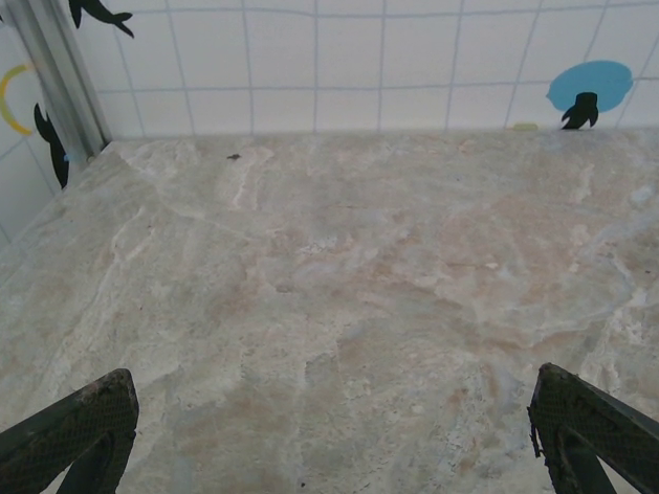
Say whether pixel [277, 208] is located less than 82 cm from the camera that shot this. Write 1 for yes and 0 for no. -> 1
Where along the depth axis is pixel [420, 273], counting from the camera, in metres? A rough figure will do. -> 0.28 m
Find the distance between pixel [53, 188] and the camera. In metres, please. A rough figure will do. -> 0.45 m
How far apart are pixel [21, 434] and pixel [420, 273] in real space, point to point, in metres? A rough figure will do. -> 0.24 m
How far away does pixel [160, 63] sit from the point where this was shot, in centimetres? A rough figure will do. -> 44 cm
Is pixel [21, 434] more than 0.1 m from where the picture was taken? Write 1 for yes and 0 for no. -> 0
